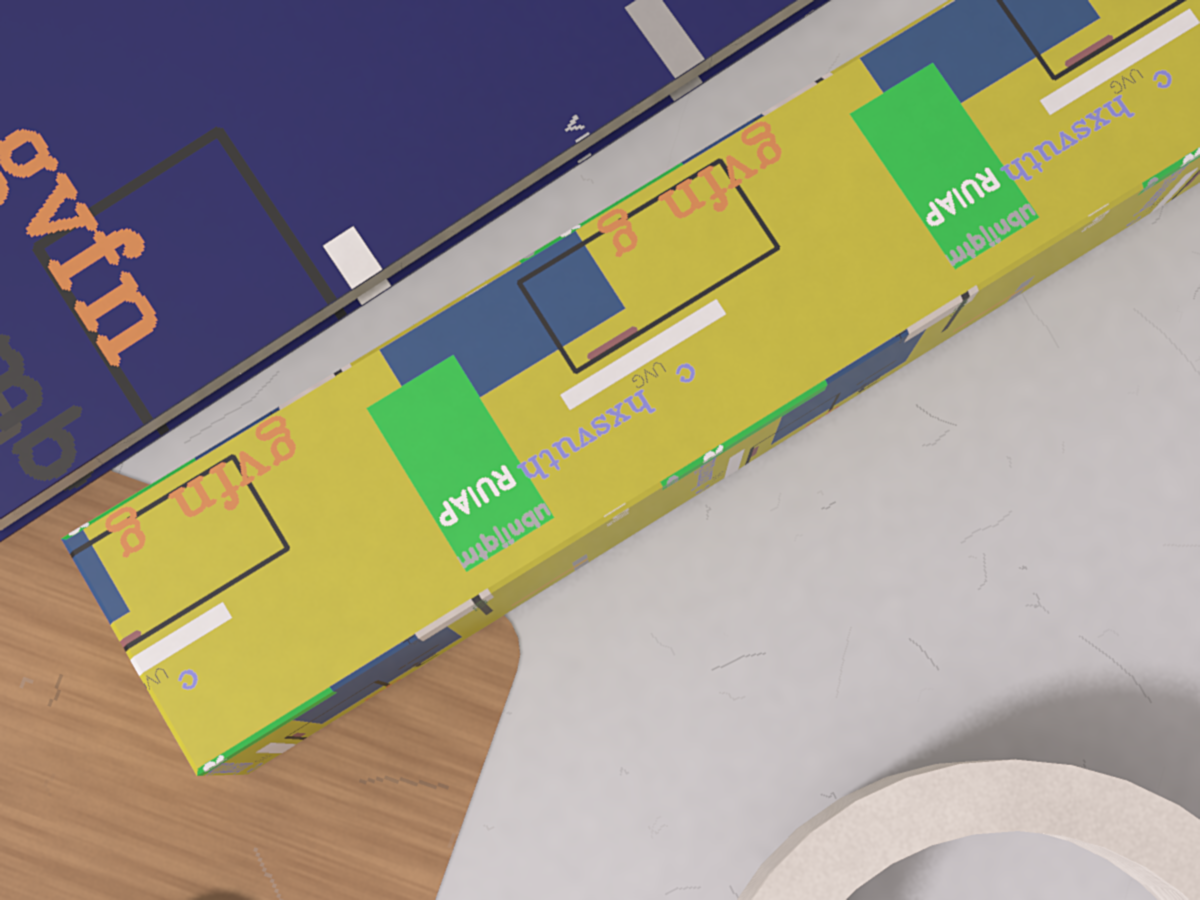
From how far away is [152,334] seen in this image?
0.309 m

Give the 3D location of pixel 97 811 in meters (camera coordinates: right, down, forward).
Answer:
(-0.083, 0.060, 0.308)

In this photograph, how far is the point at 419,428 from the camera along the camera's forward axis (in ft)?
0.917

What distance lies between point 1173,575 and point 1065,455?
27mm

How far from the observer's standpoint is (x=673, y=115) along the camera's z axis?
32.6cm

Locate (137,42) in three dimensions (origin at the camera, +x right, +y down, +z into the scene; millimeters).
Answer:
(-79, -70, 317)

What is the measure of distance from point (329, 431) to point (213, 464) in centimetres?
1.8

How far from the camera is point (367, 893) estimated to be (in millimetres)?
304

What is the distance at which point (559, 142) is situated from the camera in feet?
1.025

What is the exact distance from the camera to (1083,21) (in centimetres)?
28.8

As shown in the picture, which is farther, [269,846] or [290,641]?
[269,846]

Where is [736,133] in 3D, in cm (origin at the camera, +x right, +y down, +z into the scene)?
(2.1, -4.9, 28.6)

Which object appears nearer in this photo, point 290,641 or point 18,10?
point 290,641

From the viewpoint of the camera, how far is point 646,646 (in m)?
0.310

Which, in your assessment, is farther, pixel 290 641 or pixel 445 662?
pixel 445 662

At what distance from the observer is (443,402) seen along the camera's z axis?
0.280 meters

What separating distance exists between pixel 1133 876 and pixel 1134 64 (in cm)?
12.9

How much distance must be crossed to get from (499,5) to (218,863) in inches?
5.96

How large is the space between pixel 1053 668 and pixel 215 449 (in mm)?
141

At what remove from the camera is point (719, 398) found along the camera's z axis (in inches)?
10.99

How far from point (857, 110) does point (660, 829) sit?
12.0 centimetres
